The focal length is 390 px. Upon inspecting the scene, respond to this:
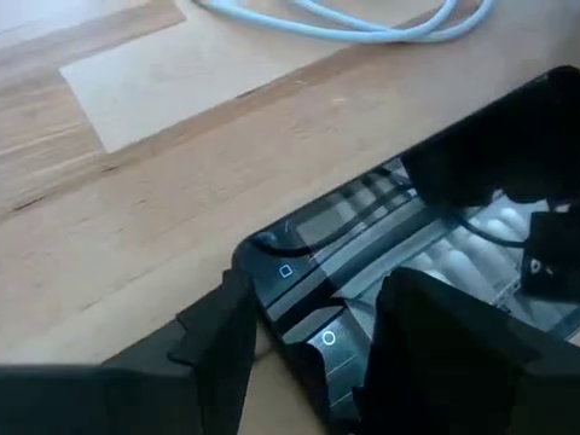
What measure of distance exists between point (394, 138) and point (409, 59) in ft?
0.136

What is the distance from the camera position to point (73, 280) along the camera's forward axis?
0.372 ft

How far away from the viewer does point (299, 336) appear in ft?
0.364

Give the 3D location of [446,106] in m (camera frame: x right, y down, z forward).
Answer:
(0.062, -0.043, 0.152)

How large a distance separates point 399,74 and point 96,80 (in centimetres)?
11.6

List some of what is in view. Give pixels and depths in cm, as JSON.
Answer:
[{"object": "phone", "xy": [476, 259], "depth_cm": 12.4}]

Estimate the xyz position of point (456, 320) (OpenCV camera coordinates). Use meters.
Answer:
(0.032, 0.020, 0.073)

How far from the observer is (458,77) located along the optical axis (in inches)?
6.26

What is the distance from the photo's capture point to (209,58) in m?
0.152

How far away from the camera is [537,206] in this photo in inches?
5.25

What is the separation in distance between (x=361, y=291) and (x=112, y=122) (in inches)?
4.00

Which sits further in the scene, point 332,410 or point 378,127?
point 378,127

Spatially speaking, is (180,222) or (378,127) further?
(378,127)

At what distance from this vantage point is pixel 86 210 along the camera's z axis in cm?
12.2

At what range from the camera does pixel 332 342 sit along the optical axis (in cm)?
11.1

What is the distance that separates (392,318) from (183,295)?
62mm

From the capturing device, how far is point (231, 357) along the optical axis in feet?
0.249

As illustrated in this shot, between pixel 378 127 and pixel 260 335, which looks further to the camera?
pixel 378 127
